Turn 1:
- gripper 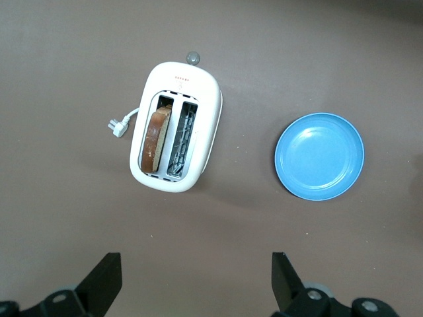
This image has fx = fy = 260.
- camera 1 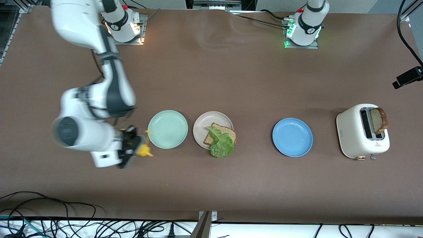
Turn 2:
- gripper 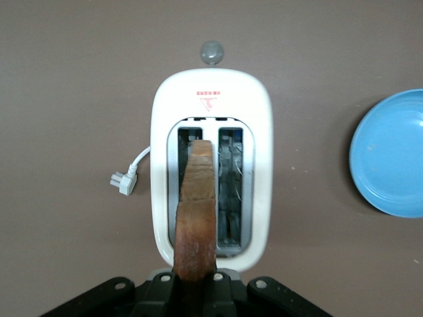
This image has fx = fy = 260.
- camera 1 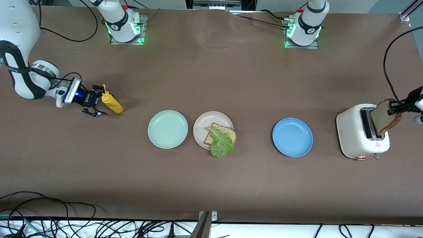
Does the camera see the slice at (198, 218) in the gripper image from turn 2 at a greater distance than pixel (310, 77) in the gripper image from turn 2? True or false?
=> False
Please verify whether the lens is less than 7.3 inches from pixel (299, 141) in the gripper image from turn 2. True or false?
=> False
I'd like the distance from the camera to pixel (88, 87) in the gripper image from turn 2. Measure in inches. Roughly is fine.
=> 16
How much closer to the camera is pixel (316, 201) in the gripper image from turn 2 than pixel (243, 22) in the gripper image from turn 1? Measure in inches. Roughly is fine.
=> 5
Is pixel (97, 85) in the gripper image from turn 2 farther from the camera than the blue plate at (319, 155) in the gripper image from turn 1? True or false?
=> False
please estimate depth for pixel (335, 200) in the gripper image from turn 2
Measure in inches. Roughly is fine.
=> 17
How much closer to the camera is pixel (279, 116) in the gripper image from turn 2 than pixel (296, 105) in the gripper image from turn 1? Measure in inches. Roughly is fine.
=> 6
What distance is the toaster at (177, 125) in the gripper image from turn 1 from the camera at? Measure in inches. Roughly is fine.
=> 17
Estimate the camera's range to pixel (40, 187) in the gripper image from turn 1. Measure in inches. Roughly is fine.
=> 25
